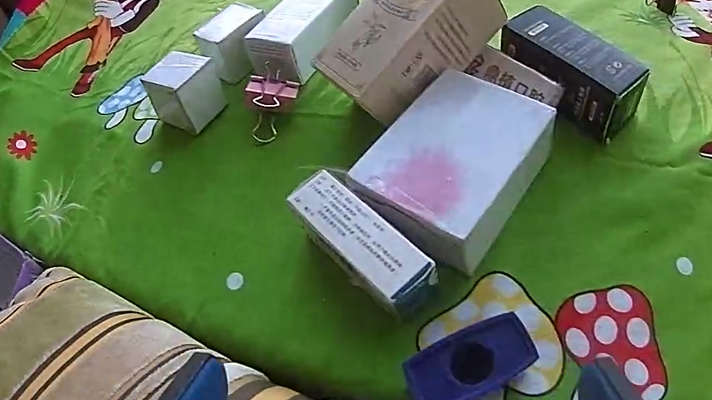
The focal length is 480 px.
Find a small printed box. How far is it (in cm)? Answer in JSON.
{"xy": [359, 243], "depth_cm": 20.0}
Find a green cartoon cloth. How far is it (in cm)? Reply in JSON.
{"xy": [668, 208], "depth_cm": 22.7}
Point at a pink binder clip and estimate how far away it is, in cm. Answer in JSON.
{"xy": [270, 93], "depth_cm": 27.4}
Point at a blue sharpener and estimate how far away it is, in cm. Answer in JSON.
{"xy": [471, 363], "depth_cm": 17.9}
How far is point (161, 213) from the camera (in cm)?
26.5
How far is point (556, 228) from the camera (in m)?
0.23
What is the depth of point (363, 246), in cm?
19.9
